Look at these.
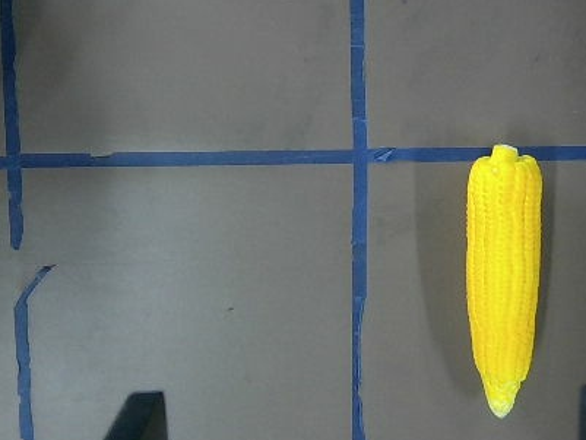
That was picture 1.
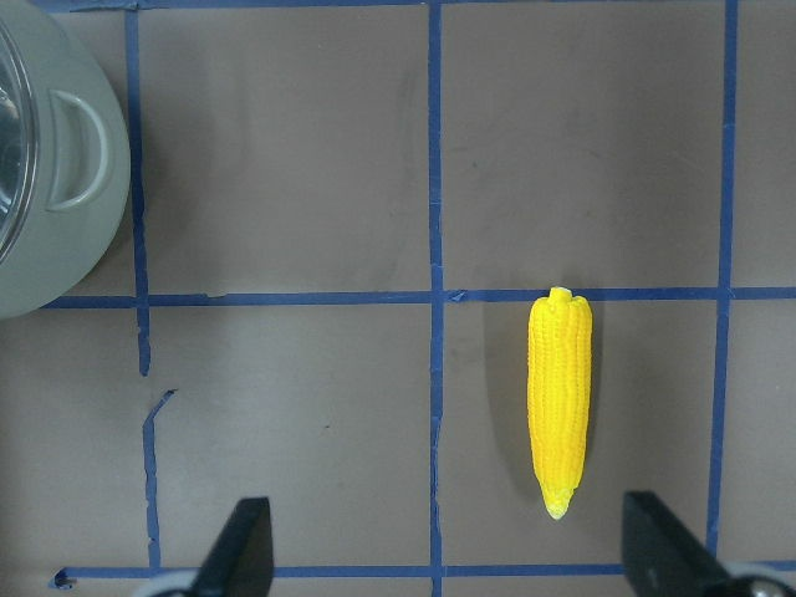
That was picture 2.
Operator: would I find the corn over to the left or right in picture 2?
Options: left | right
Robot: right
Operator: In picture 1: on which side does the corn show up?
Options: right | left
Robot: right
